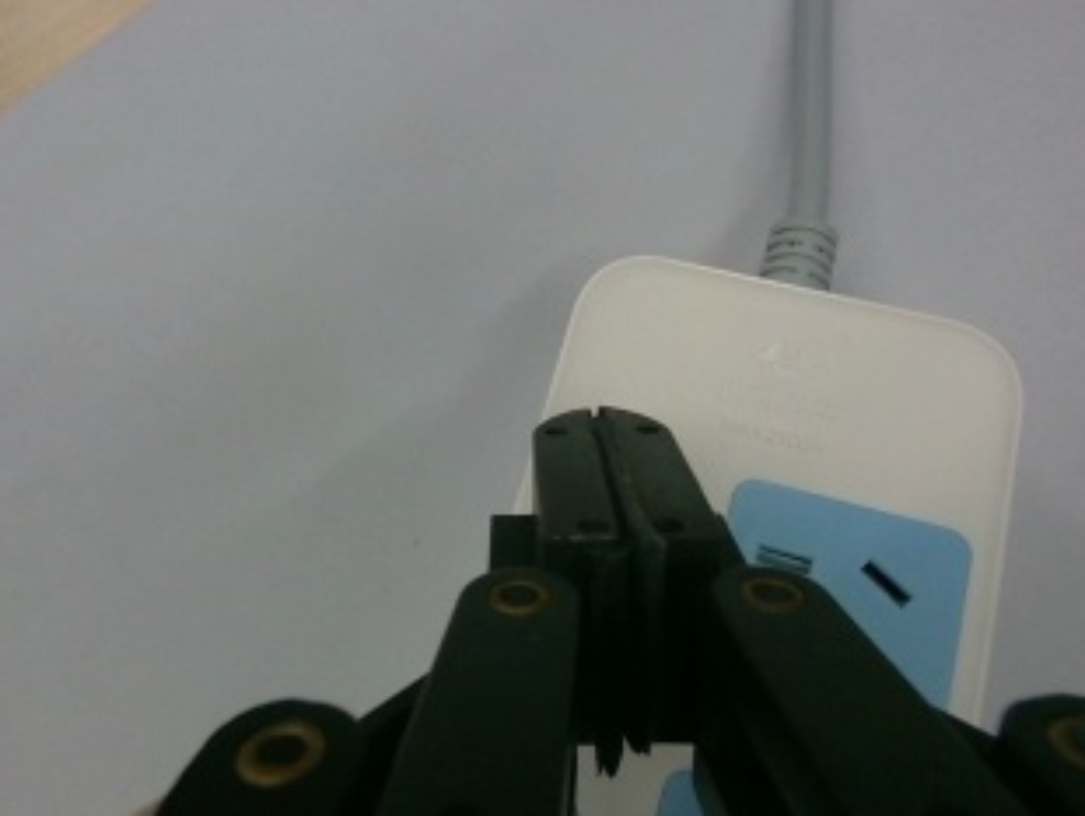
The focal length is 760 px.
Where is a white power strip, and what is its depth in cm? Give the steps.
Location: (827, 393)
Opposite edges: (615, 264), (1002, 547)
Apparent span = sqrt((1002 - 615)**2 + (547 - 264)**2) = 479 px
Actual span ~ 7.2 cm
Depth = focal length * actual span / apparent span = 760 * 7.2 / 479 = 11.4 cm
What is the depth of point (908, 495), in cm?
11.1
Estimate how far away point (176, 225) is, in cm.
17.3
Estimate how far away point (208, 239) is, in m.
0.17
